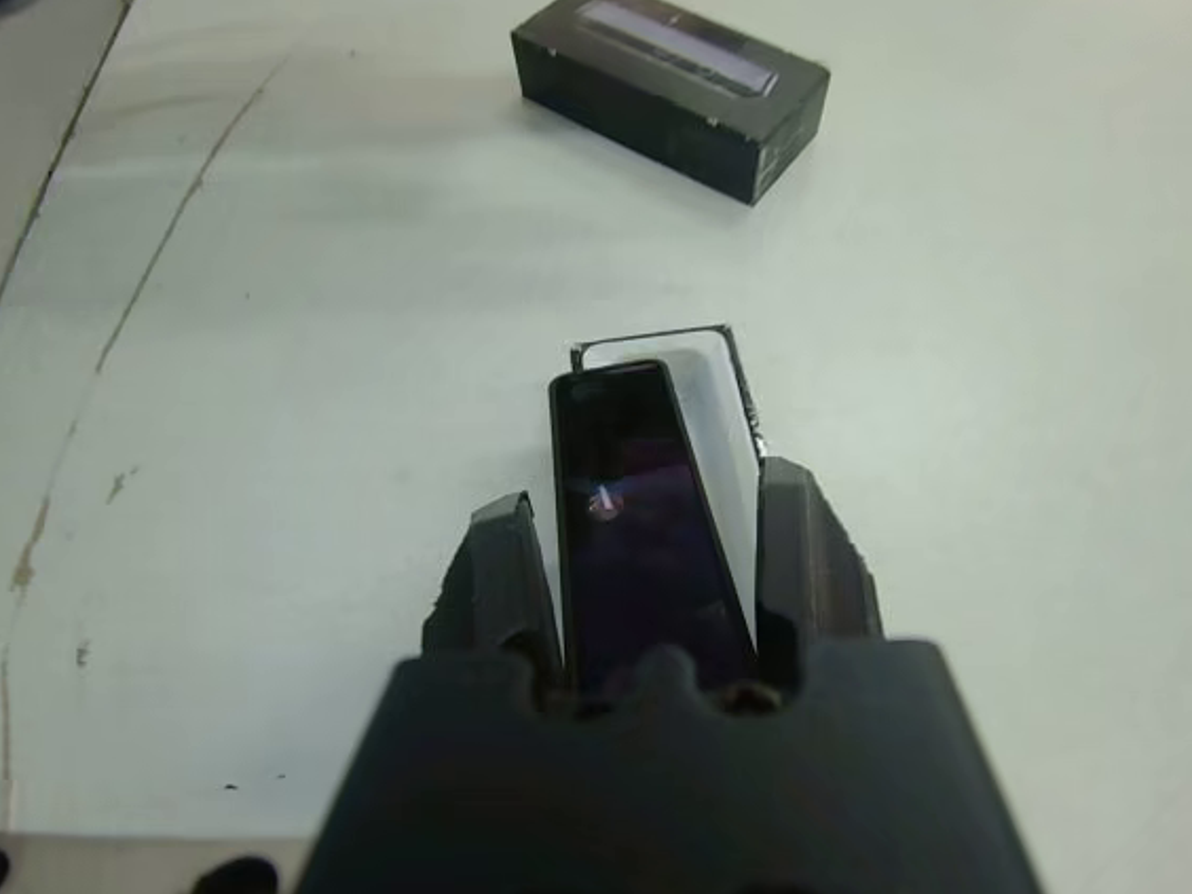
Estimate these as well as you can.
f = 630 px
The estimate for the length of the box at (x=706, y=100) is 12 centimeters.
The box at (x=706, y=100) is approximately 6 centimeters in width.
